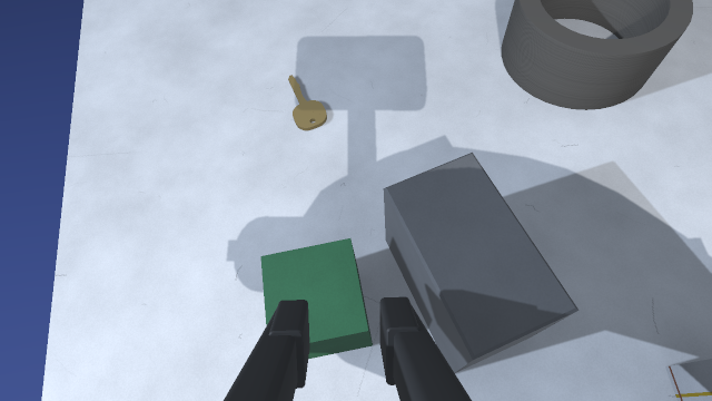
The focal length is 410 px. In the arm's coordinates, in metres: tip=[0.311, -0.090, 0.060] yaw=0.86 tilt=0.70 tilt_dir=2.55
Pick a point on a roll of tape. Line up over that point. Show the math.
Roll of tape: at (586, 60)
Where the gripper would land if it went straight down: (359, 351)
Error right in the picture ≈ 0.142 m
Error up in the picture ≈ 0.150 m
Picture right, in the arm's axes = (cos(yaw), sin(yaw)) = (cos(0.86), sin(0.86)) = (0.652, 0.758)
Picture up, in the arm's axes = (-sin(yaw), cos(yaw)) = (-0.758, 0.652)
Move = error right × picture right + error up × picture up = 0.142 × (0.652, 0.758) + 0.150 × (-0.758, 0.652) = (-0.021, 0.205) m
New position = tip + move = (0.311, -0.090) + (-0.021, 0.205) = (0.290, 0.115) m
Length of the move = √((-0.021)² + 0.205²) = 0.206 m
Lined up before moving (within 0.02 m)? 0.206 ≥ 0.02, so no
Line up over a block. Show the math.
Block: at (324, 293)
Where the gripper would land if it went straight down: (359, 351)
Error right in the picture ≈ -0.013 m
Error up in the picture ≈ 0.019 m
Picture right, in the arm's axes = (cos(yaw), sin(yaw)) = (cos(0.86), sin(0.86)) = (0.652, 0.758)
Picture up, in the arm's axes = (-sin(yaw), cos(yaw)) = (-0.758, 0.652)
Move = error right × picture right + error up × picture up = -0.013 × (0.652, 0.758) + 0.019 × (-0.758, 0.652) = (-0.023, 0.003) m
New position = tip + move = (0.311, -0.090) + (-0.023, 0.003) = (0.288, -0.087) m
Length of the move = √((-0.023)² + 0.003²) = 0.023 m
Lined up before moving (within 0.02 m)? 0.023 ≥ 0.02, so no
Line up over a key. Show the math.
Key: at (307, 109)
Where the gripper would land if it went straight down: (359, 351)
Error right in the picture ≈ -0.031 m
Error up in the picture ≈ 0.162 m
Picture right, in the arm's axes = (cos(yaw), sin(yaw)) = (cos(0.86), sin(0.86)) = (0.652, 0.758)
Picture up, in the arm's axes = (-sin(yaw), cos(yaw)) = (-0.758, 0.652)
Move = error right × picture right + error up × picture up = -0.031 × (0.652, 0.758) + 0.162 × (-0.758, 0.652) = (-0.143, 0.082) m
New position = tip + move = (0.311, -0.090) + (-0.143, 0.082) = (0.168, -0.008) m
Length of the move = √((-0.143)² + 0.082²) = 0.165 m
Lined up before moving (within 0.02 m)? 0.165 ≥ 0.02, so no
